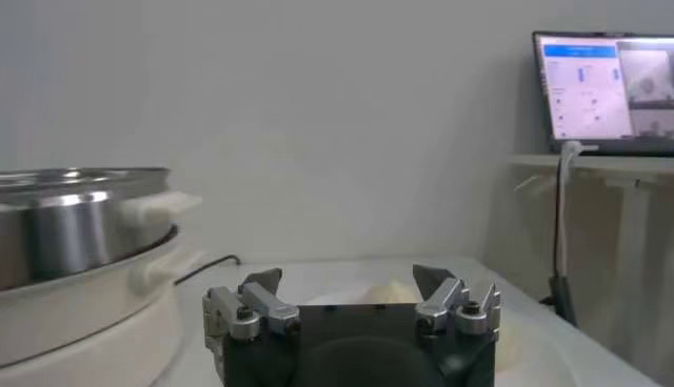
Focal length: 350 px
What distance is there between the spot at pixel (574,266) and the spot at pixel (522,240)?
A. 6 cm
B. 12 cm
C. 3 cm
B

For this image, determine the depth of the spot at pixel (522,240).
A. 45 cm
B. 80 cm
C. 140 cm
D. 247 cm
B

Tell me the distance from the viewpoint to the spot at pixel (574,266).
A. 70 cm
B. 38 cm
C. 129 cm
A

